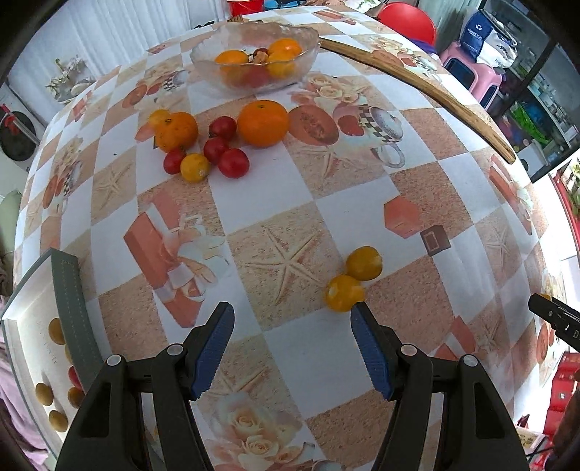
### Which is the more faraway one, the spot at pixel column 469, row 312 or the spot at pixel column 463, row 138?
the spot at pixel column 463, row 138

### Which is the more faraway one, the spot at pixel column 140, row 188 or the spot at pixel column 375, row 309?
the spot at pixel column 140, row 188

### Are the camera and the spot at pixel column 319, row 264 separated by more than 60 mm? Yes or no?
yes

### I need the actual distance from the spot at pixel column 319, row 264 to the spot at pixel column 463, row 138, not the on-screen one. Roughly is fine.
220 mm

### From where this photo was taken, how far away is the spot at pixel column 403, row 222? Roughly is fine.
146 mm

